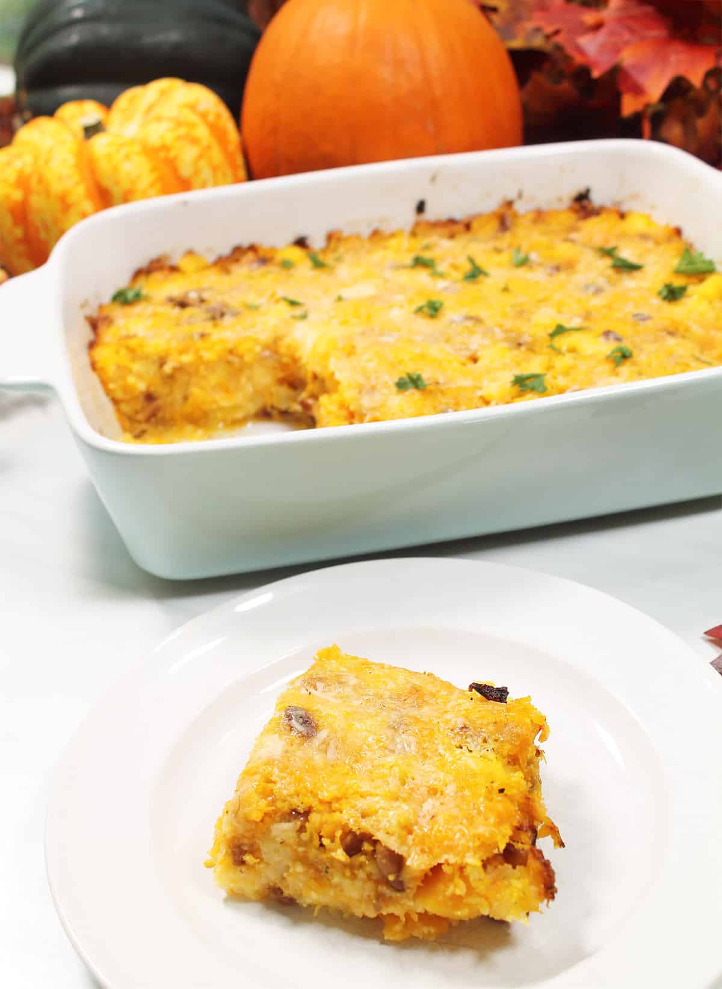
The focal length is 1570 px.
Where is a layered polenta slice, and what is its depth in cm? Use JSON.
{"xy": [391, 800], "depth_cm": 44.4}
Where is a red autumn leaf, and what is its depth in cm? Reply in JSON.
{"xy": [660, 69], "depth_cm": 75.6}
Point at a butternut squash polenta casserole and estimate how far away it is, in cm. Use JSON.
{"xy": [407, 322], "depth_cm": 62.3}
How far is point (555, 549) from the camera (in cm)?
58.1
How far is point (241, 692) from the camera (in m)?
0.51
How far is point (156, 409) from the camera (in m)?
0.65
